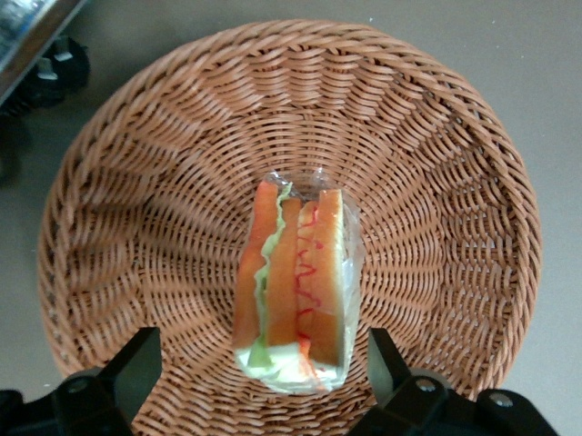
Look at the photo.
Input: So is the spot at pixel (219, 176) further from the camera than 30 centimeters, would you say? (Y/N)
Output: N
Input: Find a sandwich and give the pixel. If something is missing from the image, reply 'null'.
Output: (295, 290)
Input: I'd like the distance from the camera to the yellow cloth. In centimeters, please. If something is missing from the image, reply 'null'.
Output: null
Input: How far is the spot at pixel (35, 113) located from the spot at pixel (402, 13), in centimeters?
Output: 24.7 centimeters
